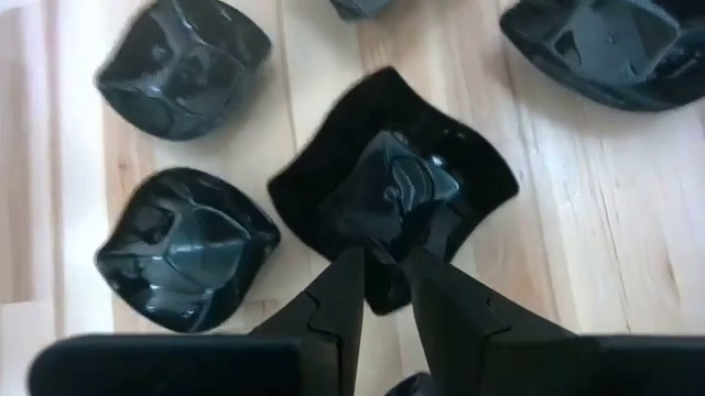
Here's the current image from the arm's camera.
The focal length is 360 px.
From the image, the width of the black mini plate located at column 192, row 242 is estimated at 8.2 cm.
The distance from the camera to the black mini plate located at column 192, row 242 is 19.7 cm.
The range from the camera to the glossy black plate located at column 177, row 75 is 20.4 cm.
